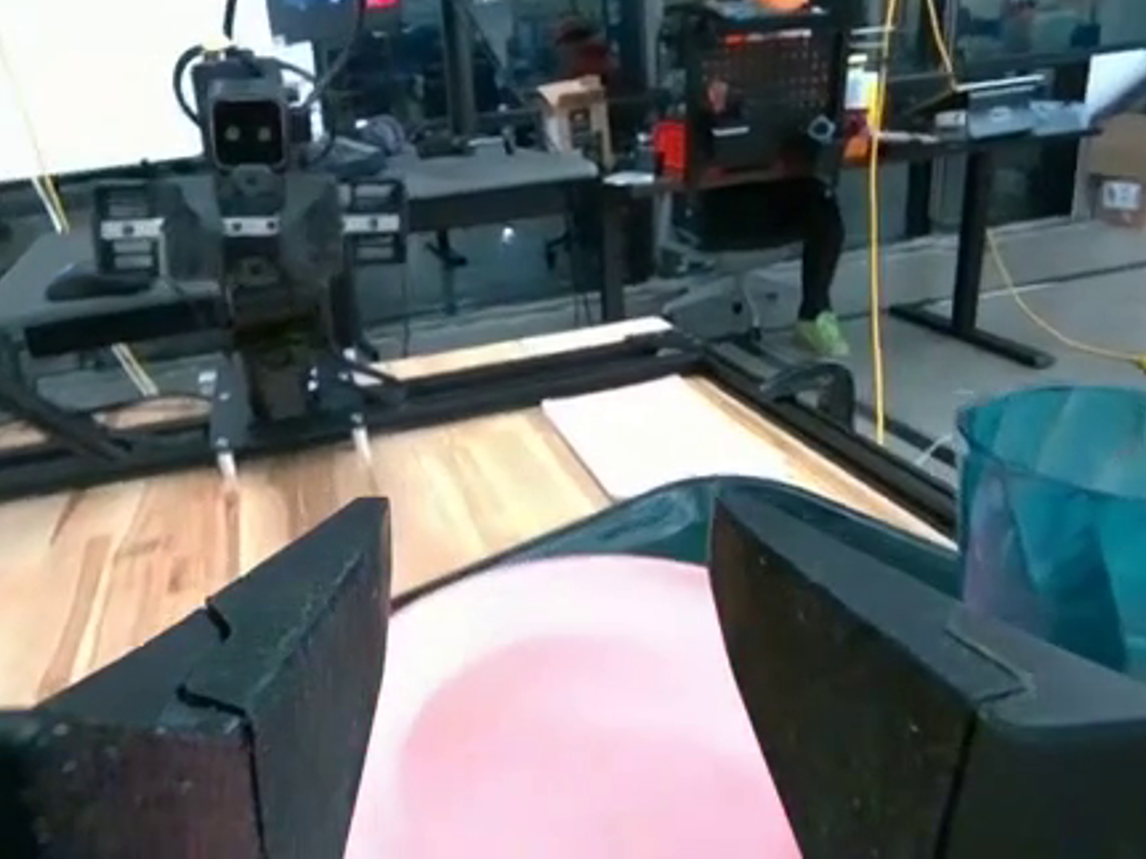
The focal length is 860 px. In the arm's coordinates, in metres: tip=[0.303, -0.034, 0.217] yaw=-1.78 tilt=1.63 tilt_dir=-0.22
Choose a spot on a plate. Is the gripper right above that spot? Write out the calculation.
Plate: at (573, 703)
Spot straight below the gripper: below the picture
Error right in the picture ≈ 0.013 m
Error up in the picture ≈ 0.235 m
Picture right, in the arm's axes = (cos(yaw), sin(yaw)) = (cos(-1.78), sin(-1.78)) = (-0.208, -0.978)
Picture up, in the arm's axes = (-sin(yaw), cos(yaw)) = (0.978, -0.208)
Move = error right × picture right + error up × picture up = 0.013 × (-0.208, -0.978) + 0.235 × (0.978, -0.208) = (0.227, -0.062) m
Target = tip + move = (0.303, -0.034) + (0.227, -0.062) = (0.530, -0.096) m
Length of the move = √(0.227² + (-0.062)²) = 0.235 m
Lined up (within 0.02 m)? 0.235 ≥ 0.02, so no
